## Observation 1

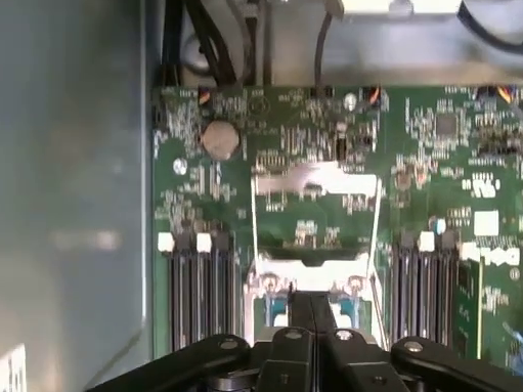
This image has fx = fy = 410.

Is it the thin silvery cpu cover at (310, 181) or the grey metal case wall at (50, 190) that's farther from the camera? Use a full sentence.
Checking the thin silvery cpu cover at (310, 181) against the grey metal case wall at (50, 190), the farther from the camera turns out to be the thin silvery cpu cover.
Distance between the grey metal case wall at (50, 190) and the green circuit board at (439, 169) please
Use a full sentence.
Measured in 3D, the distance from the grey metal case wall at (50, 190) to the green circuit board at (439, 169) is 185 millimetres.
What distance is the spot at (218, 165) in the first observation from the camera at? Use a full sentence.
From where the picture was taken, the spot at (218, 165) in the first observation is about 226 millimetres away.
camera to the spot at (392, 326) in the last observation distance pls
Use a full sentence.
Looking through the camera, the spot at (392, 326) in the last observation is about 221 millimetres away.
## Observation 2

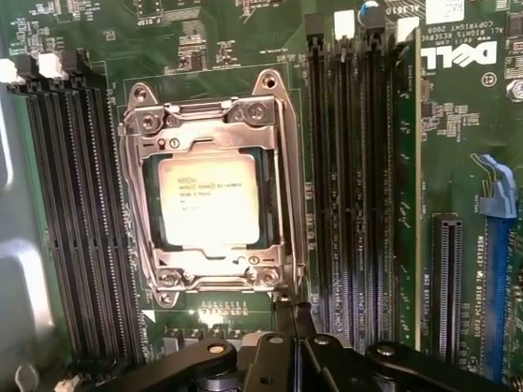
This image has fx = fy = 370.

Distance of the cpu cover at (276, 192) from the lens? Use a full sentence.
The z-distance from the camera to the cpu cover at (276, 192) is 153 millimetres.
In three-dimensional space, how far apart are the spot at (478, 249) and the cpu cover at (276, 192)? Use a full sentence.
A string stretched from the spot at (478, 249) to the cpu cover at (276, 192) would measure 85 millimetres.
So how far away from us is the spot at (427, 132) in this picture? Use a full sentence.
The z-distance from the camera to the spot at (427, 132) is 145 millimetres.
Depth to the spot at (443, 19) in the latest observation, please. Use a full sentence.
The camera depth at the spot at (443, 19) in the latest observation is 137 millimetres.
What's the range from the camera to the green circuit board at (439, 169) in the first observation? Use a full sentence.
The green circuit board at (439, 169) in the first observation is at a depth of 215 millimetres.
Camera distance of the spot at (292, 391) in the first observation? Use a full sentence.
Looking through the camera, the spot at (292, 391) in the first observation is about 84 millimetres away.
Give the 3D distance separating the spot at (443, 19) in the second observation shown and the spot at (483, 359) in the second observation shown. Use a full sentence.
The direct distance between the spot at (443, 19) in the second observation shown and the spot at (483, 359) in the second observation shown works out to 139 millimetres.
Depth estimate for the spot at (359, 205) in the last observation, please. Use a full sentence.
The spot at (359, 205) in the last observation sits 150 millimetres from the camera.
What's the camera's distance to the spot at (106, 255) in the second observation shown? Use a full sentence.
Along the camera's viewing axis, the spot at (106, 255) in the second observation shown is 175 millimetres out.
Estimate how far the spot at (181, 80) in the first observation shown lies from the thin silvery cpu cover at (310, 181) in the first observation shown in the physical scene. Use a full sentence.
The distance from the thin silvery cpu cover at (310, 181) in the first observation shown to the spot at (181, 80) in the first observation shown is 99 millimetres.
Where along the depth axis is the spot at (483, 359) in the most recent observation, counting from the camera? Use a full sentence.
Along the camera's viewing axis, the spot at (483, 359) in the most recent observation is 155 millimetres out.
